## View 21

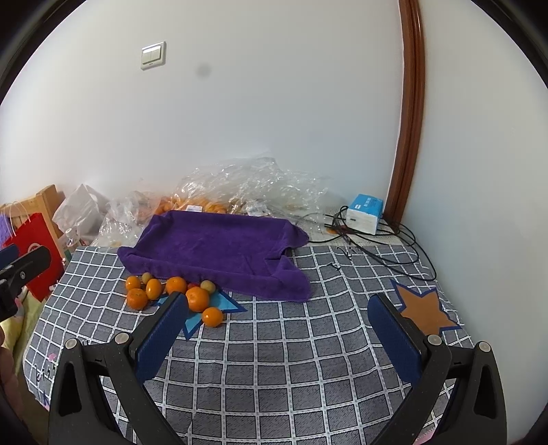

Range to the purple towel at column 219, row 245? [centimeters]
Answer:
46.6 centimeters, roughly.
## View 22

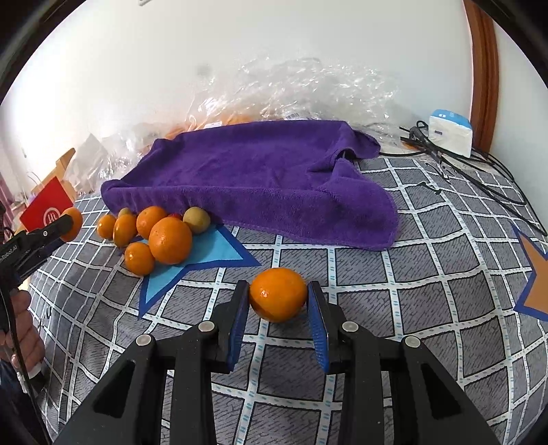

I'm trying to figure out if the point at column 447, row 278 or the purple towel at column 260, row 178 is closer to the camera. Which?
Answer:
The point at column 447, row 278 sits closer.
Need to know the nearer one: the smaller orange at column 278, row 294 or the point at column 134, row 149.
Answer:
Looks like the smaller orange at column 278, row 294.
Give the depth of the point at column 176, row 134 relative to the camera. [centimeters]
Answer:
40.8 centimeters from the camera.
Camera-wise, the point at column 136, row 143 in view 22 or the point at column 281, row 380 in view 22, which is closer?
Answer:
The point at column 281, row 380 in view 22 is nearer.
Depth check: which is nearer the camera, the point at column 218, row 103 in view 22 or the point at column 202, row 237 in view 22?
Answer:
The point at column 202, row 237 in view 22, I think.
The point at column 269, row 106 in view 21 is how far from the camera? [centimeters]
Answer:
52.0 centimeters, roughly.
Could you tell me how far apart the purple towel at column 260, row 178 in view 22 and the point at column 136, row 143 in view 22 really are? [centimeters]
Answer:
About 35.5 centimeters.
